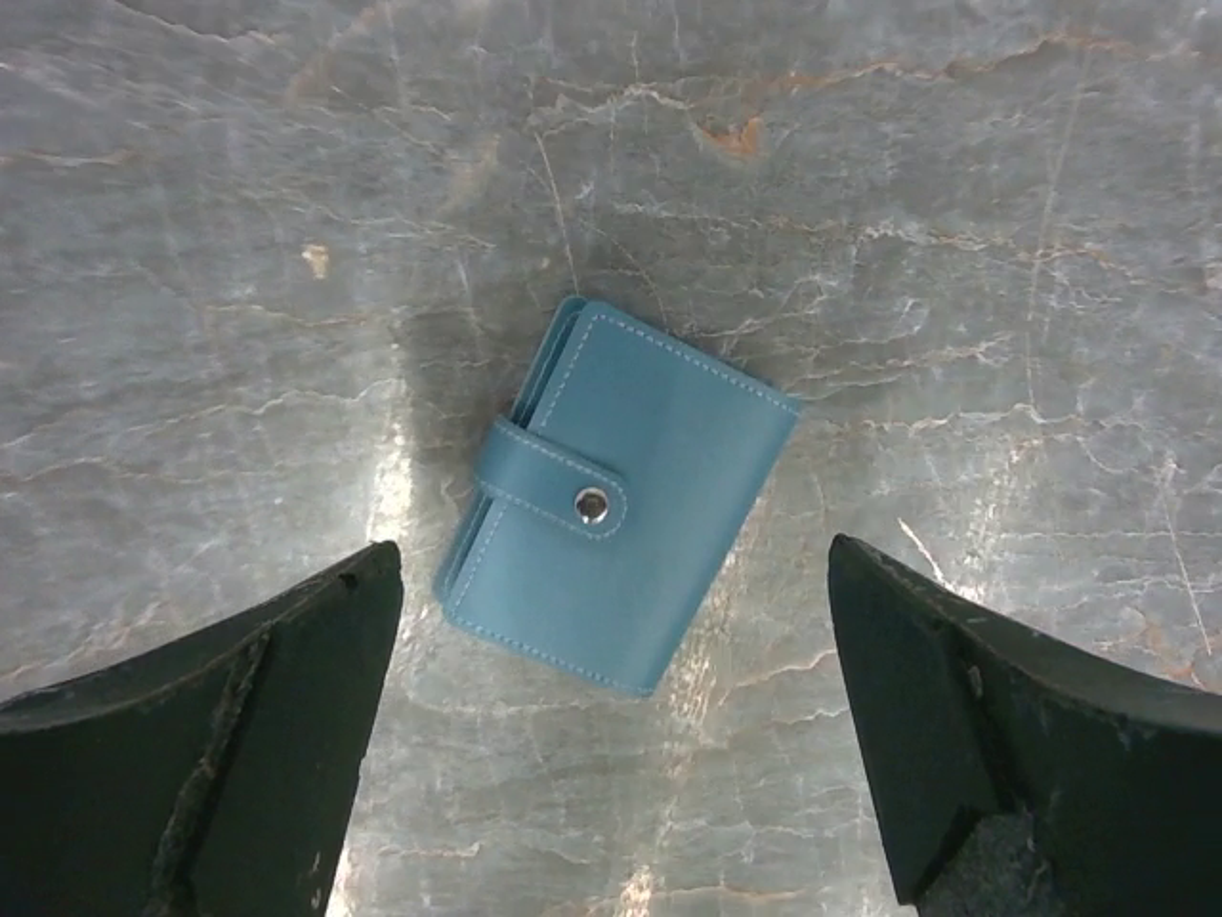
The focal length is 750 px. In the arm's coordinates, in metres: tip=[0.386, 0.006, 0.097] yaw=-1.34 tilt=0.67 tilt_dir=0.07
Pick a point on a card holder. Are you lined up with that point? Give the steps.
Card holder: at (625, 467)
Going straight down, the gripper lands at: (584, 483)
Gap right in the image ≈ 0.011 m
Gap up in the image ≈ 0.005 m
Image right, in the arm's axes = (cos(yaw), sin(yaw)) = (cos(-1.34), sin(-1.34)) = (0.229, -0.973)
Image up, in the arm's axes = (-sin(yaw), cos(yaw)) = (0.973, 0.229)
Move = gap right · image right + gap up · image up = 0.011 · (0.229, -0.973) + 0.005 · (0.973, 0.229) = (0.007, -0.010) m
Target = tip + move = (0.386, 0.006) + (0.007, -0.010) = (0.393, -0.004) m
Distance to move = √(0.007² + (-0.010)²) = 0.012 m
Lined up (within 0.02 m)? 0.012 < 0.02, so yes
